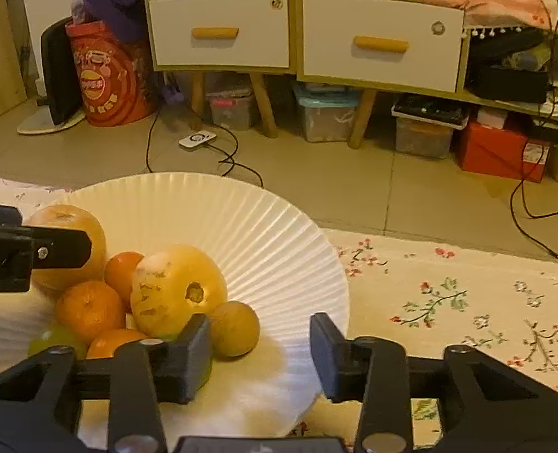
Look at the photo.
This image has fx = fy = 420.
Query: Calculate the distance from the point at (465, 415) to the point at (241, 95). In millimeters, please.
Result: 1093 mm
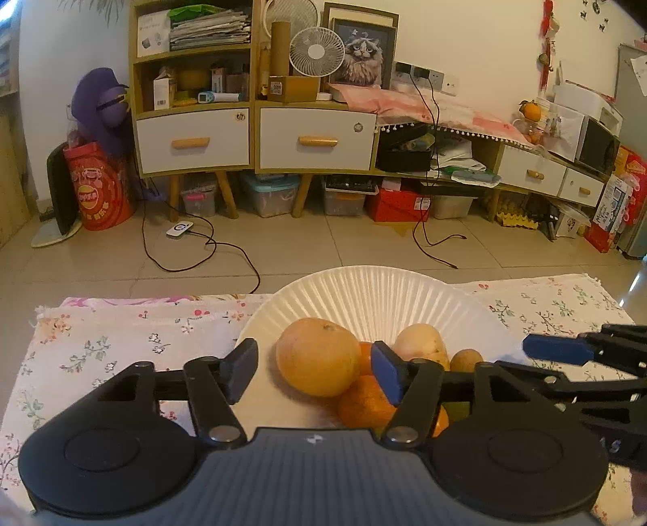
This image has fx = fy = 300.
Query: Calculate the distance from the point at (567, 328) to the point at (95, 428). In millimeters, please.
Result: 408 mm
